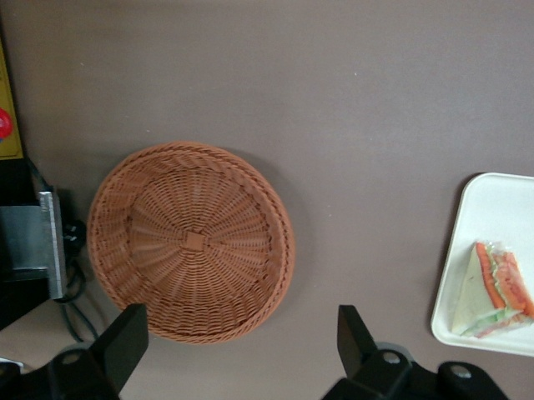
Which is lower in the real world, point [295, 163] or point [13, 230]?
Point [295, 163]

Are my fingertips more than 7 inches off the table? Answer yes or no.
Yes

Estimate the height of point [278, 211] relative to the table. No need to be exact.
2 inches

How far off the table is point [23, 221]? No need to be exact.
2 inches

